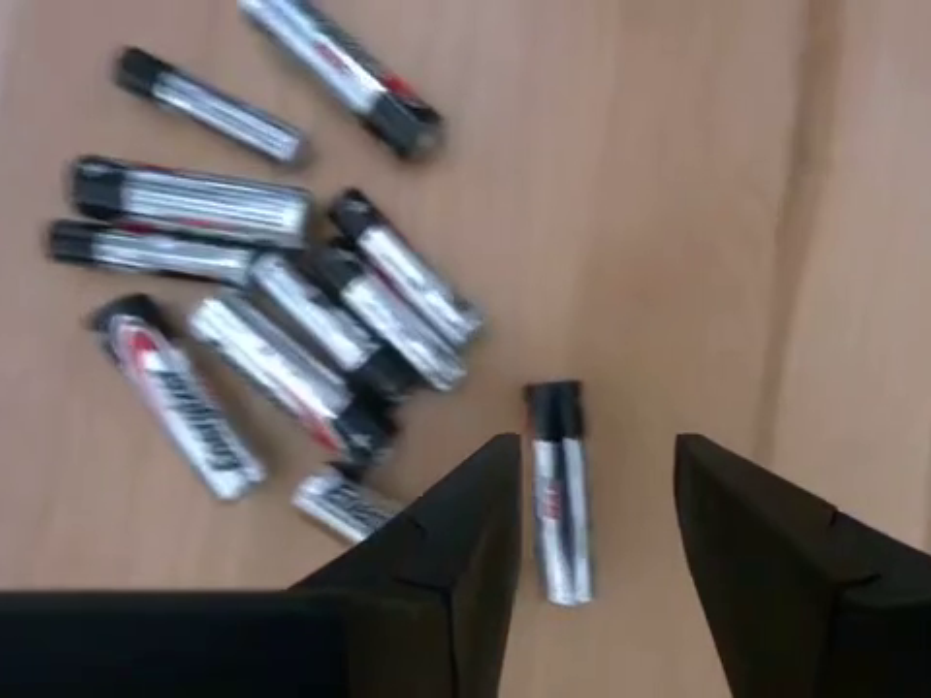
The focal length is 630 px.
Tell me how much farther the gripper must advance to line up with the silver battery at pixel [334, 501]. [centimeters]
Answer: ~1.9 centimeters
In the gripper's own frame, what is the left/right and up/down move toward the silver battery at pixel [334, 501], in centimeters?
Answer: left by 5.7 centimeters, then down by 2.0 centimeters
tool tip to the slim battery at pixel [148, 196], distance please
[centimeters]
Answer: ~11.2 centimeters
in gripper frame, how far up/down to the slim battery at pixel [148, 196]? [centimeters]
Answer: up by 4.2 centimeters
